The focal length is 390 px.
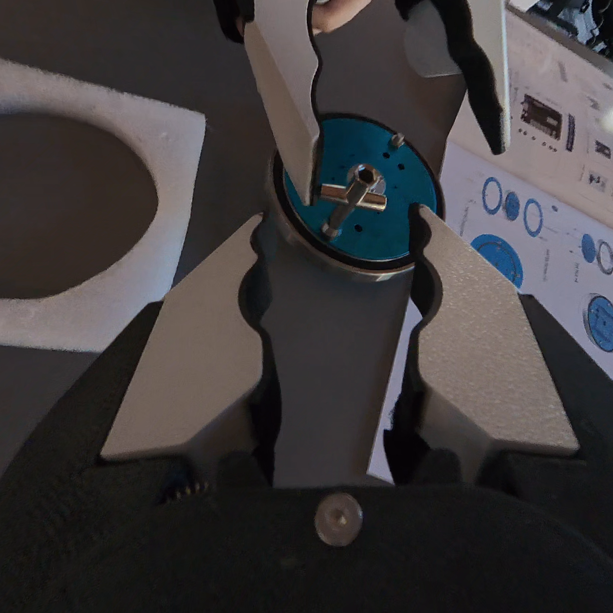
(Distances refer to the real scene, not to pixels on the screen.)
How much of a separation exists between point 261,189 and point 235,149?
0.027 meters

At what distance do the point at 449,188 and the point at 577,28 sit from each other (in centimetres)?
386.9

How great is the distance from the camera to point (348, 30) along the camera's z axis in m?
0.250

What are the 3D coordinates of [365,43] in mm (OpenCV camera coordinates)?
(42, -189, 251)

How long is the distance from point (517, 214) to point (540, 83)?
0.134m

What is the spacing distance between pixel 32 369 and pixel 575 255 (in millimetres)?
297

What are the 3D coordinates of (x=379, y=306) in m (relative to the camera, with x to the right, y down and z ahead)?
(0.038, -0.002, 0.199)

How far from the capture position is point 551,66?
0.300 m

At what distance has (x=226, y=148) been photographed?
0.199 metres

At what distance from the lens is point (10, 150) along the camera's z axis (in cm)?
17.2

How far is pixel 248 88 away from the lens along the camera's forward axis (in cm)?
21.3

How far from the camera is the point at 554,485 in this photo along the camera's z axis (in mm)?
59

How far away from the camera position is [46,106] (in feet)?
0.574

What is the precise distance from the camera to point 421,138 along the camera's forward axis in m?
0.240

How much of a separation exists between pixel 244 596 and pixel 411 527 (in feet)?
0.068

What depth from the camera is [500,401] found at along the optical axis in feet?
0.228

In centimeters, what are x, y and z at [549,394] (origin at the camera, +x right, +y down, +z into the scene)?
(4.4, 1.5, 6.9)

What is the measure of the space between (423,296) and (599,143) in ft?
0.929
